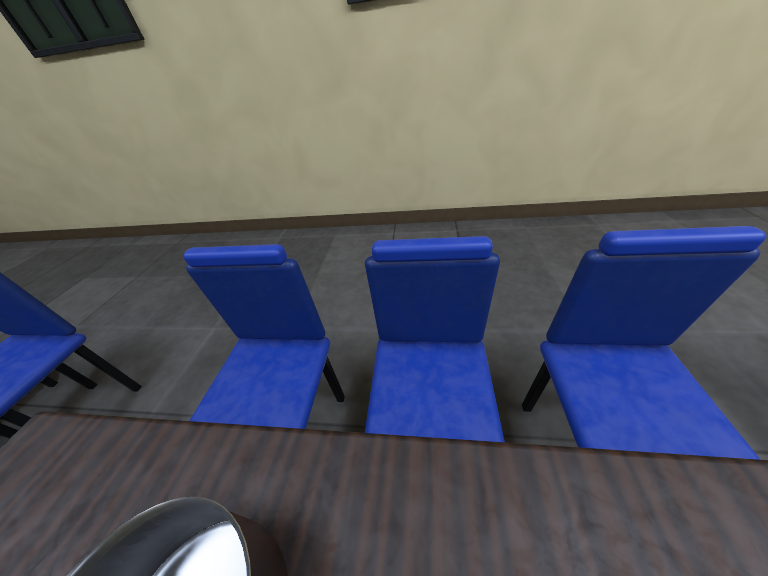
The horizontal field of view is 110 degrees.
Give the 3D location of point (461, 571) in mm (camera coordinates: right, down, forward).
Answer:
(109, 399, 378)

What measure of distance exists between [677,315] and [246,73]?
286.9cm

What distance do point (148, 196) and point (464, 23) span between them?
3.306 m

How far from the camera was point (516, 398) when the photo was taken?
1330 mm

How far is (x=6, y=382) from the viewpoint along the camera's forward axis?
112.3 centimetres

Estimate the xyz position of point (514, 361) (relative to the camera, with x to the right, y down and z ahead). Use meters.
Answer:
(0.718, 0.404, 1.479)

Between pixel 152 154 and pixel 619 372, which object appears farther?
pixel 152 154

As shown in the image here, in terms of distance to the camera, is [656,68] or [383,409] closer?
[383,409]

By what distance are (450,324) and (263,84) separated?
2.361 metres

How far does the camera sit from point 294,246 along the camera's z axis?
2644 mm

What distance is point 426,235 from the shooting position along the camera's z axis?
99.74 inches

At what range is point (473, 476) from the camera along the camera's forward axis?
0.458 meters

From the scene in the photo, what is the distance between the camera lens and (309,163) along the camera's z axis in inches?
96.66

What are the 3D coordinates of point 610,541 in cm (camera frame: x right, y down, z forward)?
(32.4, 36.2, 38.4)

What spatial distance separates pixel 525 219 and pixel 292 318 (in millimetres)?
2411

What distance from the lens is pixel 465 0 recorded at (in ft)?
5.526

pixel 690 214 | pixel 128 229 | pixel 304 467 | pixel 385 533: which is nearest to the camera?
pixel 385 533

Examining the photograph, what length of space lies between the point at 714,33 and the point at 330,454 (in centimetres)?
310.1

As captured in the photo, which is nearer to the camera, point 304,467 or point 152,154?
point 304,467

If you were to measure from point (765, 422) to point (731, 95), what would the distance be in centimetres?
217.6

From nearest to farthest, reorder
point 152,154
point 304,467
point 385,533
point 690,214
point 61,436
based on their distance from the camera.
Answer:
point 385,533
point 304,467
point 61,436
point 690,214
point 152,154

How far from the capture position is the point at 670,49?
1.739m

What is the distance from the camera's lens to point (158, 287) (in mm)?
2374
